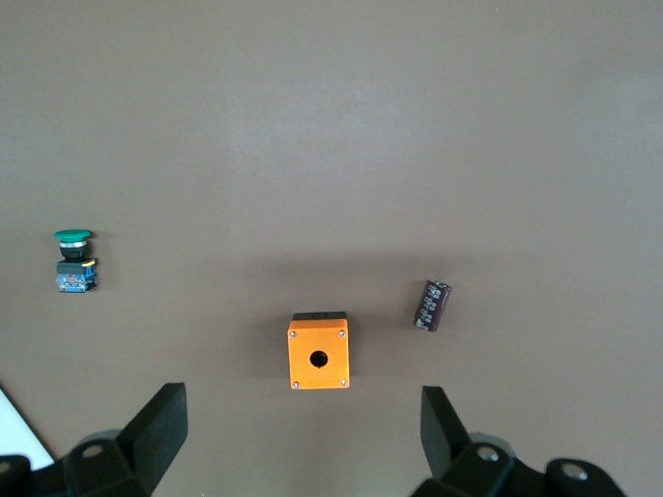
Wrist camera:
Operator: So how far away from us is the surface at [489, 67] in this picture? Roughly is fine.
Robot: 48 cm.
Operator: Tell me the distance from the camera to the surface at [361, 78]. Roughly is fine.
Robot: 49 cm.
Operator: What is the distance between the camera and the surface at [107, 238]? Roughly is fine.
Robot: 52 cm.
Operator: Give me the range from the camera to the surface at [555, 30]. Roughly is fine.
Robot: 47 cm.
